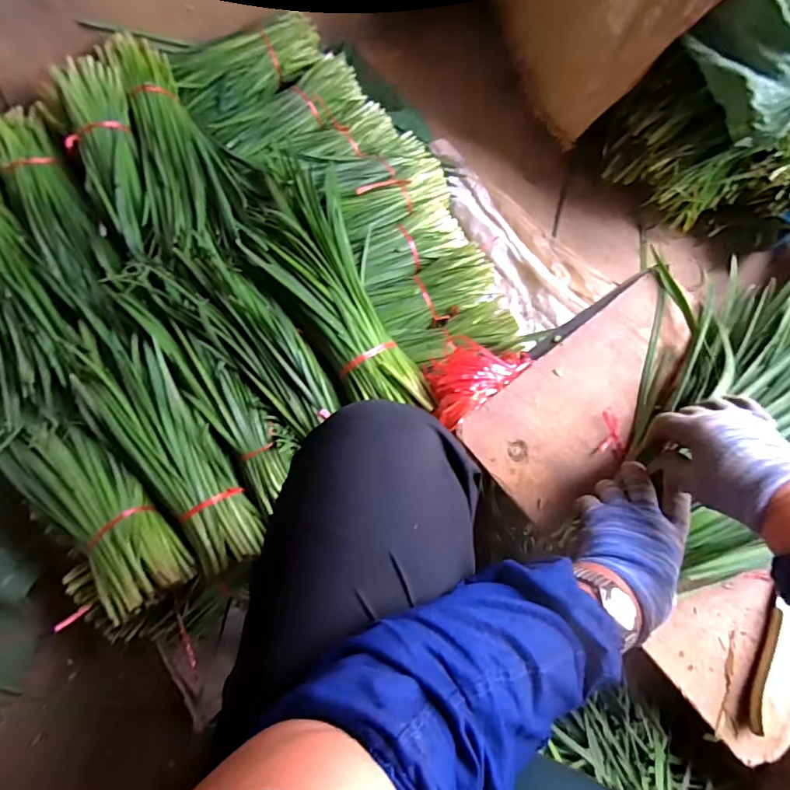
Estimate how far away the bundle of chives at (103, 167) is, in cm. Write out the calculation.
Opposite edges: (80, 56), (141, 255)
Real span ≈ 29.3 cm
Span in pixels = √((141 − 80)² + (255 − 56)²) = 208 px
Focal length ≈ 480 px
Depth = focal length × real span ÷ span in pixels = 480 × 29.3 ÷ 208 = 67.6 cm
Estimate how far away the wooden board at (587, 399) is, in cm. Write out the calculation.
Opposite edges: (492, 479), (681, 313)
Real span ≈ 29.8 cm
Span in pixels = √((681 − 492)² + (479 − 313)²) = 252 px
Depth = focal length × real span ÷ span in pixels = 480 × 29.8 ÷ 252 = 56.8 cm
